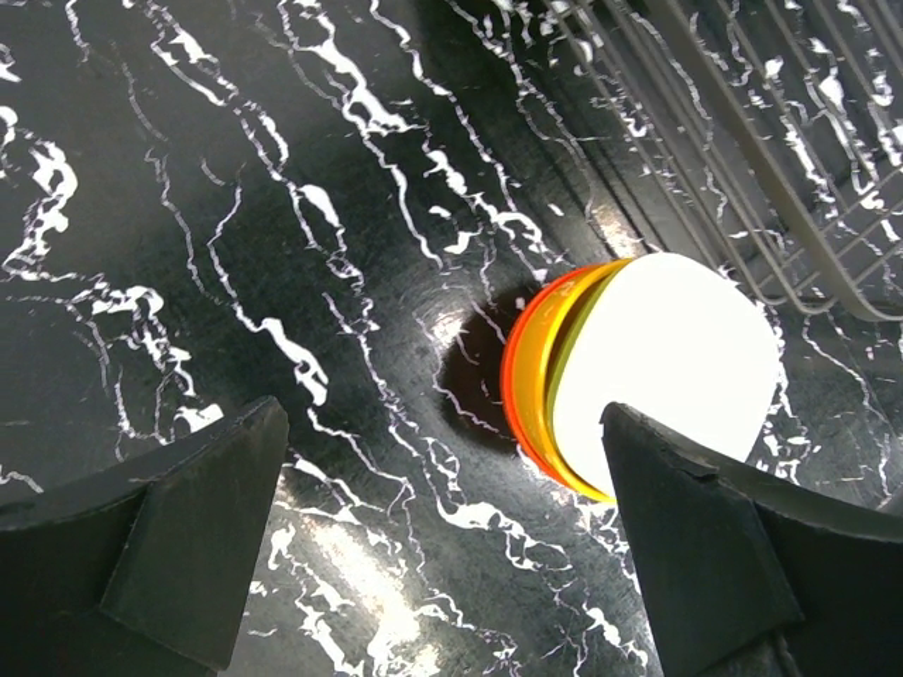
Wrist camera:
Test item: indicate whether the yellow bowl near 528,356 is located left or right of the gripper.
Right, no doubt.

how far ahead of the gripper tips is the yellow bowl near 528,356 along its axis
68 millimetres in the pointing direction.

